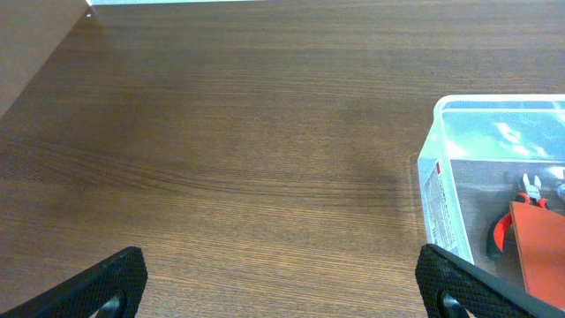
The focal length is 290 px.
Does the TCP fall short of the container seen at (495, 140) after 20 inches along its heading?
No
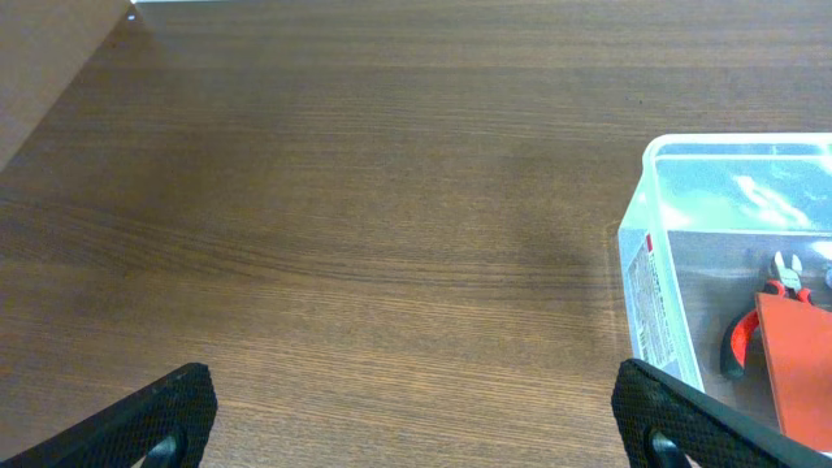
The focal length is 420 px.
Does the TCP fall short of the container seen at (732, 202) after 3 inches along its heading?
Yes
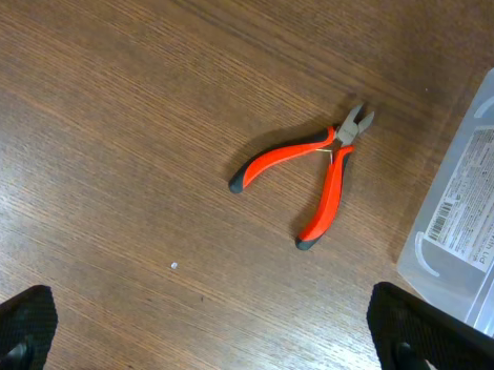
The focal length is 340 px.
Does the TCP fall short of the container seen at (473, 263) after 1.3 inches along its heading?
Yes
